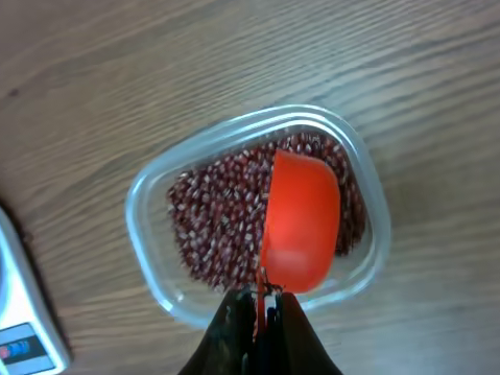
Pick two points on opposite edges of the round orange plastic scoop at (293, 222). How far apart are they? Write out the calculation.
Actual size ≈ 2.8 cm
Opposite edges: (266, 218), (337, 229)
Apparent size = √((337 − 266)² + (229 − 218)²) = 72 px
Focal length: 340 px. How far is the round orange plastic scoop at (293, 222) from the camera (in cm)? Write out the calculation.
Depth = focal length × actual size ÷ apparent size = 340 × 2.8 ÷ 72 = 13.2 cm
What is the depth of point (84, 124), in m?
0.305
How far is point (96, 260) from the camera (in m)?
0.322
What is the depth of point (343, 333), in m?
0.270
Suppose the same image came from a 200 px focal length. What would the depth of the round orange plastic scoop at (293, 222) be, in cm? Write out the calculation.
Depth = focal length × actual size ÷ apparent size = 200 × 2.8 ÷ 72 = 7.8 cm
